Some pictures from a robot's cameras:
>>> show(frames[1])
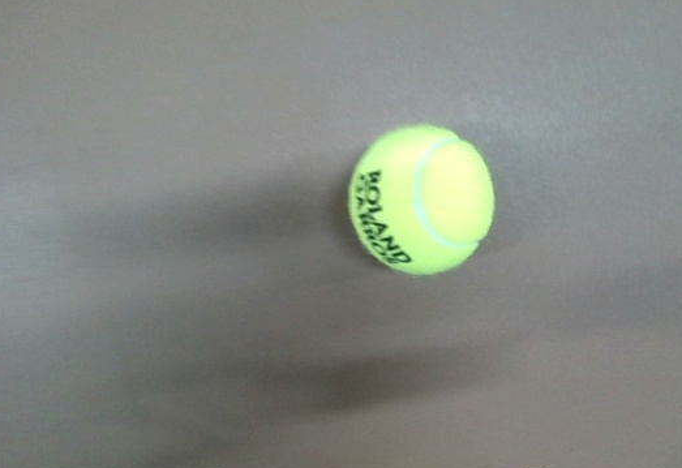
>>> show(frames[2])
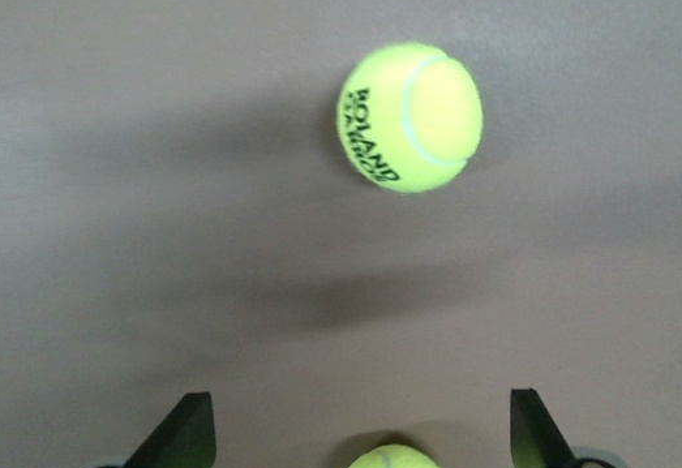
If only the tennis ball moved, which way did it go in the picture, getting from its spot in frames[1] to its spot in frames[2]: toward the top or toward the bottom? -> Toward the top.
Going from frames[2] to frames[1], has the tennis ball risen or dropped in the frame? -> Dropped.
